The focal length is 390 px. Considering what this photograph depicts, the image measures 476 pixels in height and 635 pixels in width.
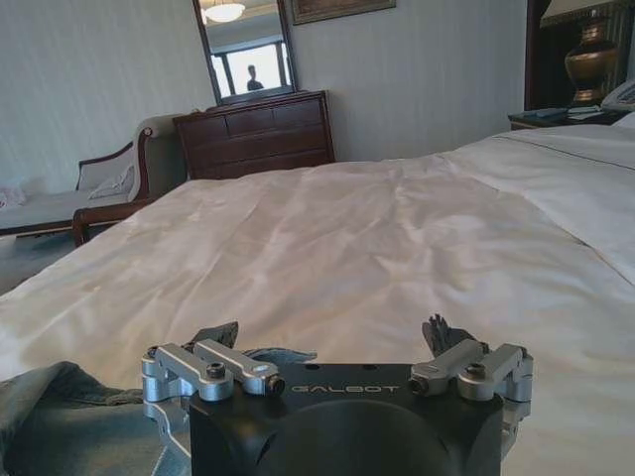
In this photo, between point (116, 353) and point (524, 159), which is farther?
point (524, 159)

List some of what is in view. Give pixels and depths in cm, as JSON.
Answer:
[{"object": "white sheet", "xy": [397, 238], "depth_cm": 71.9}]

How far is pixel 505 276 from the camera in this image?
51.0 cm

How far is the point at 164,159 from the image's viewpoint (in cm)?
303.9

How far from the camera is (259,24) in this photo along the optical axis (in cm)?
308.2

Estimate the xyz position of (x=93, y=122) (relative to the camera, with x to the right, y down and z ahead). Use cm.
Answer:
(-197.9, -106.7, 347.8)

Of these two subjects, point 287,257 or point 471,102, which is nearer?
point 287,257

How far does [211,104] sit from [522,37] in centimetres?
258.3

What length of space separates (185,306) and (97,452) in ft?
0.817

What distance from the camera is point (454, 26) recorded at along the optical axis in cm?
303.0

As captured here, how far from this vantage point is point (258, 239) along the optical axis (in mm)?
823

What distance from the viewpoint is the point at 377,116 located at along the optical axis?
3.314 metres

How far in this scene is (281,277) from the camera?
0.608 meters

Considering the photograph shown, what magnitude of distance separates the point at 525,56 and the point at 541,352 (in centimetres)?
344.0

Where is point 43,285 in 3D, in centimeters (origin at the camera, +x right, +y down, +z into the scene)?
(-53.2, 8.8, 75.8)

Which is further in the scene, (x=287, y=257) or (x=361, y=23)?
(x=361, y=23)

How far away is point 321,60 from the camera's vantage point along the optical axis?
3182 millimetres

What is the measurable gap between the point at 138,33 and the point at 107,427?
3.619 m
